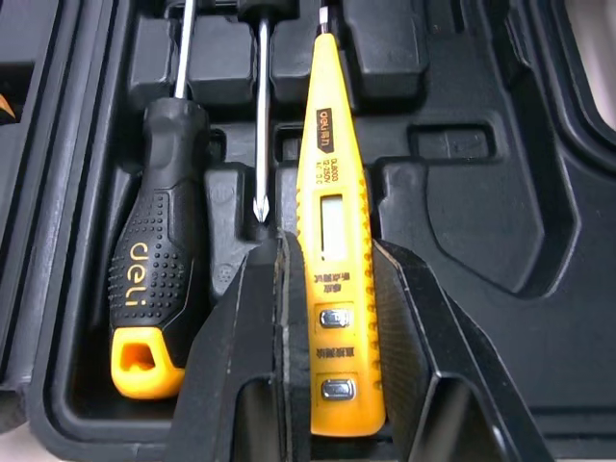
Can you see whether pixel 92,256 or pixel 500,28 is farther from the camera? pixel 500,28
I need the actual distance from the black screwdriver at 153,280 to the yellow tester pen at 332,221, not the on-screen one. approx. 4.6 cm
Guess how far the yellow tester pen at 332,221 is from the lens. approx. 9.6 cm
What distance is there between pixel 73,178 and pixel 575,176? approx. 13.8 cm
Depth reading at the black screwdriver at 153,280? approx. 9.2 cm
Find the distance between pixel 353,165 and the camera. approx. 10.1 cm
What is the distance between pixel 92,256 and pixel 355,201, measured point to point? approx. 7.1 cm
